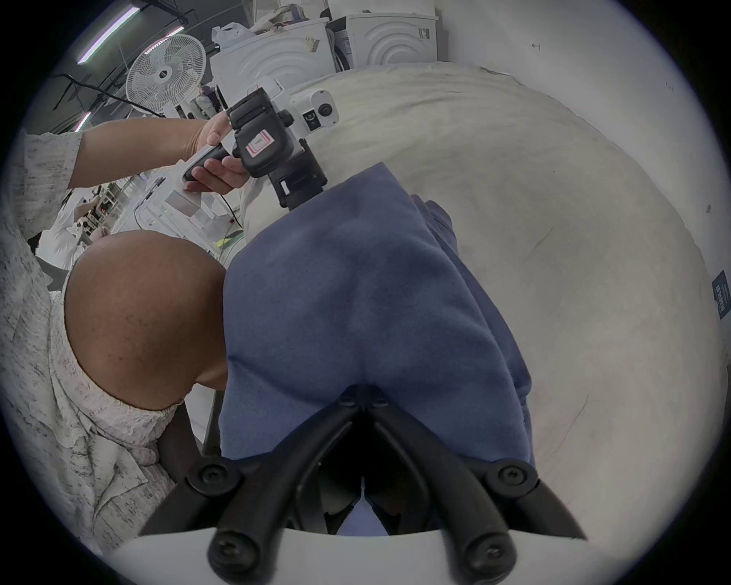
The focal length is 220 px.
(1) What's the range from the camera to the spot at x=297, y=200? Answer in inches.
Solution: The distance between the lens and the spot at x=297, y=200 is 7.3 in.
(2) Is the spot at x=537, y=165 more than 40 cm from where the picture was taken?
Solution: No
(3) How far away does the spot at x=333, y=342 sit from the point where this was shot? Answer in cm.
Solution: Relative to the camera, the spot at x=333, y=342 sits at a depth of 11.5 cm.
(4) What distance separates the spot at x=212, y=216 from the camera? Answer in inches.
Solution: The spot at x=212, y=216 has a depth from the camera of 40.2 in.
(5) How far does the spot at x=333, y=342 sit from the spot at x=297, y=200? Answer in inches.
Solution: A straight line from the spot at x=297, y=200 to the spot at x=333, y=342 would be 5.6 in long.
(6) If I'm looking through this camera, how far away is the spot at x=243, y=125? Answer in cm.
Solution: The distance from the camera to the spot at x=243, y=125 is 12.5 cm.
